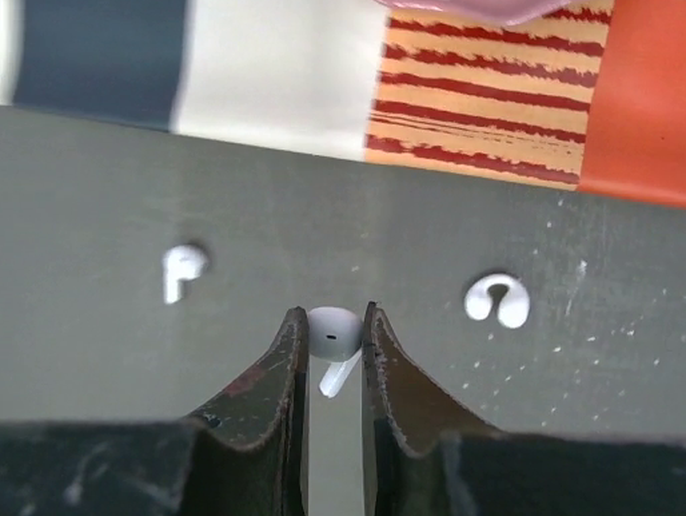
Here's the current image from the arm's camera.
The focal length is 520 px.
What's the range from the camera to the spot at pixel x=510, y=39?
8.6 inches

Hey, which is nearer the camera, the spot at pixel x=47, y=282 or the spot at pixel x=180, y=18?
The spot at pixel x=180, y=18

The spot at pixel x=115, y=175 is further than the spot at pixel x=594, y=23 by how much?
2.1 inches

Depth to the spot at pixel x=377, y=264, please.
9.8 inches

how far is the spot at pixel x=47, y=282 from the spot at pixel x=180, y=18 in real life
6.1 inches

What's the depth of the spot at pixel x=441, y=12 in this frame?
8.7 inches

